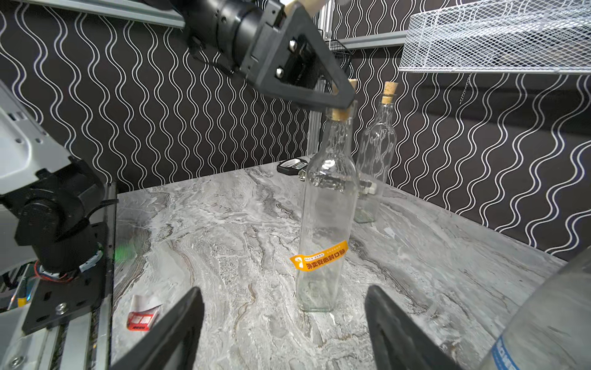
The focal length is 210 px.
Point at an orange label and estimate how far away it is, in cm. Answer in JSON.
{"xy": [319, 256], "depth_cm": 22.5}
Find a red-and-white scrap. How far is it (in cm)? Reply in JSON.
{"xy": [142, 315], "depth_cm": 26.9}
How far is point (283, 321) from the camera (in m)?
0.274
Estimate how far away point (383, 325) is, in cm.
8.0
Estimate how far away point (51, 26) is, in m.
0.414
